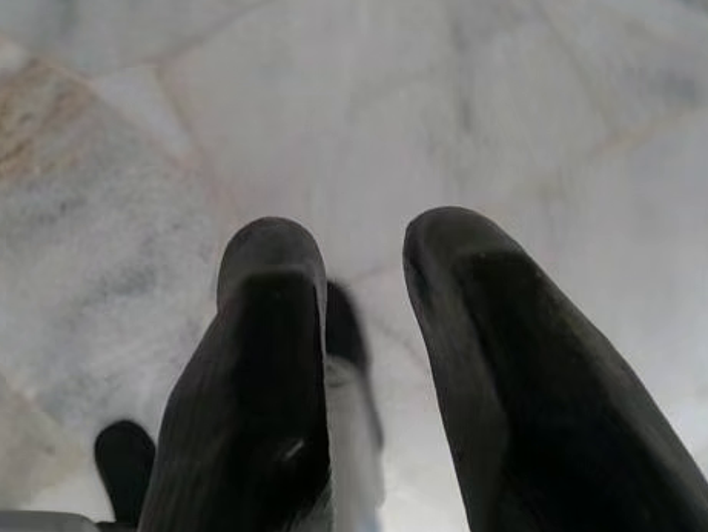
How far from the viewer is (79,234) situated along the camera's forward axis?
2.192 feet

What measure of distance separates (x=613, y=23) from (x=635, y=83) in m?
0.065

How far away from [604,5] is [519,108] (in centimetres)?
13.4

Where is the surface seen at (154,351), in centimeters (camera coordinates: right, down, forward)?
(-21.9, 9.3, 66.7)

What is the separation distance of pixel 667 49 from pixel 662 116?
67 millimetres

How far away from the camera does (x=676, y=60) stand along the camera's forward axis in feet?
2.093

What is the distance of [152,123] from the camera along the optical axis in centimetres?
66.1

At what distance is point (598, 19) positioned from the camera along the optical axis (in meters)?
0.640

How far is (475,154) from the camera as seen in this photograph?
649mm

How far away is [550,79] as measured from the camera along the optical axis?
25.34 inches

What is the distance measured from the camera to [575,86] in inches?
25.31

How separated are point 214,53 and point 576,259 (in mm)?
439

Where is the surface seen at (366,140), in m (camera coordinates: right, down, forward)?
(0.012, -0.133, 0.654)

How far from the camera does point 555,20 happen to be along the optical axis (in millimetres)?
642

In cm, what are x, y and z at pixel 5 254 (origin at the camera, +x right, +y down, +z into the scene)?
(-39.7, -1.3, 67.4)

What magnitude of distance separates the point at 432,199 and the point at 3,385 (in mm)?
520

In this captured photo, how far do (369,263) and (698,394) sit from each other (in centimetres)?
35.2

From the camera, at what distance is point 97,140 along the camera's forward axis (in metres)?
0.665
